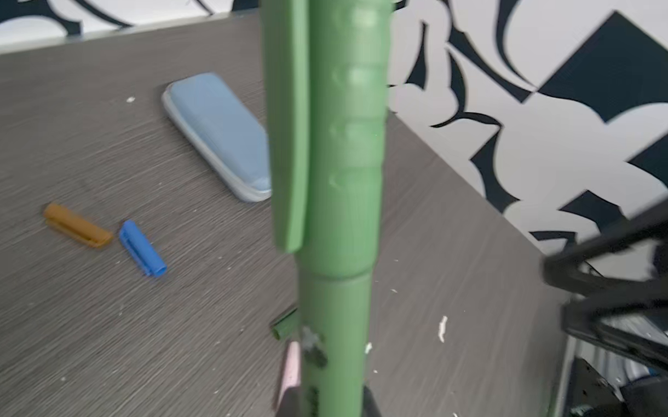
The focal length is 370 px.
**Question:** Which has the larger depth value, the table at x=12, y=370 or the light green pen at x=334, y=341?
(A) the light green pen
(B) the table
**Answer:** B

**Question:** Which has the larger depth value, the pale blue case at x=218, y=137 or the blue cap at x=142, y=248?
(A) the blue cap
(B) the pale blue case
**Answer:** B

**Question:** Which has the larger depth value, the orange-brown cap at x=78, y=230 or the light green cap at x=353, y=85?
(A) the light green cap
(B) the orange-brown cap
**Answer:** B

**Question:** Which has the larger depth value, the spot at pixel x=426, y=117 or the spot at pixel x=6, y=46?
(A) the spot at pixel x=426, y=117
(B) the spot at pixel x=6, y=46
**Answer:** A

**Question:** Which has the larger depth value, the spot at pixel x=489, y=116 or the spot at pixel x=550, y=2?
(A) the spot at pixel x=550, y=2
(B) the spot at pixel x=489, y=116
**Answer:** B

